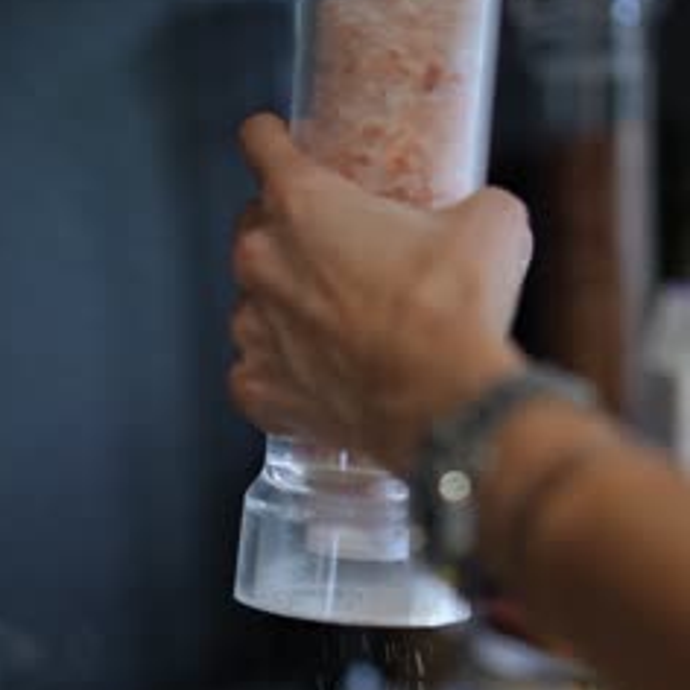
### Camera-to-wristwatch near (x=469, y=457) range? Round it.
69 cm

